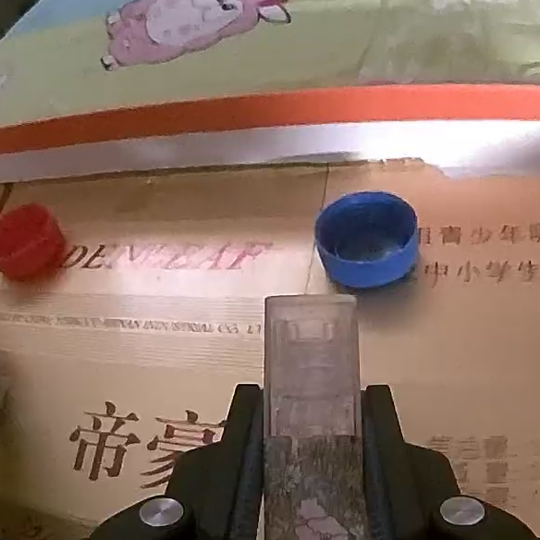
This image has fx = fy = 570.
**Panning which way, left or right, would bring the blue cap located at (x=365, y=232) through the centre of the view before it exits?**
right

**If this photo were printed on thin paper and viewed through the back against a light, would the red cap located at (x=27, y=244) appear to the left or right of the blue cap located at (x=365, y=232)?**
right

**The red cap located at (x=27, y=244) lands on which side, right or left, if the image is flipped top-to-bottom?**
left

